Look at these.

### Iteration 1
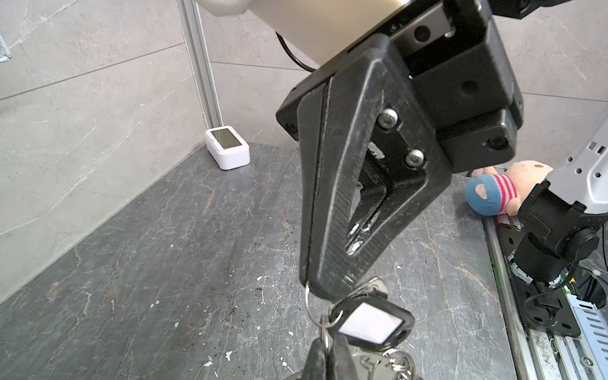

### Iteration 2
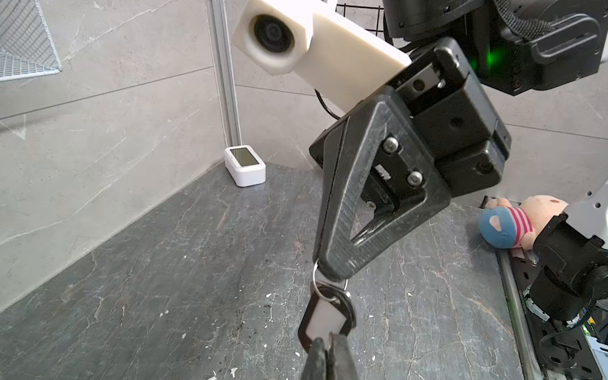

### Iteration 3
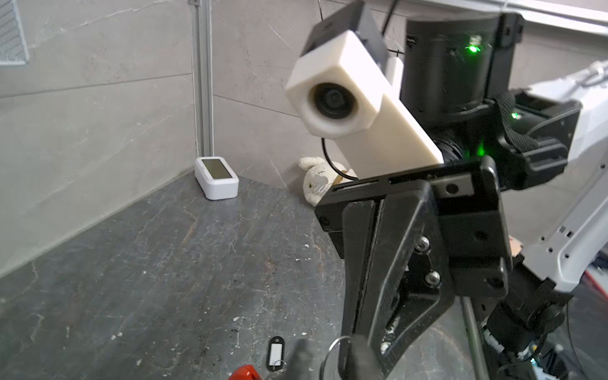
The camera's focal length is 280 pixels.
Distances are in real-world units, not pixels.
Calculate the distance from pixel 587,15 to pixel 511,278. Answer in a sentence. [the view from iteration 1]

I get 47.4 cm.

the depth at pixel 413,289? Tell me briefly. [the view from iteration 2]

Looks like 44.0 cm.

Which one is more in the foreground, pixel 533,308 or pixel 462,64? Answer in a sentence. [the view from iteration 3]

Pixel 462,64 is closest.

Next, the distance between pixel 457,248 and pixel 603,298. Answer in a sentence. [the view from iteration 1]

The distance is about 20.9 cm.

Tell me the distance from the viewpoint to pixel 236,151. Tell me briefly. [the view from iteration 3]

Roughly 84.1 cm from the viewpoint.

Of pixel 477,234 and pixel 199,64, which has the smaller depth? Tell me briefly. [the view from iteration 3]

Pixel 477,234.

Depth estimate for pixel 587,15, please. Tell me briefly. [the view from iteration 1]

Roughly 46.4 cm from the viewpoint.

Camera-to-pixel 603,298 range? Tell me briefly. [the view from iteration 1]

Maybe 37.2 cm.

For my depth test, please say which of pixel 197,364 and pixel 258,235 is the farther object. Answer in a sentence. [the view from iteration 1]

Pixel 258,235 is further.

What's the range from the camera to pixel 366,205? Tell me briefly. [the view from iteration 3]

Roughly 14.6 cm.

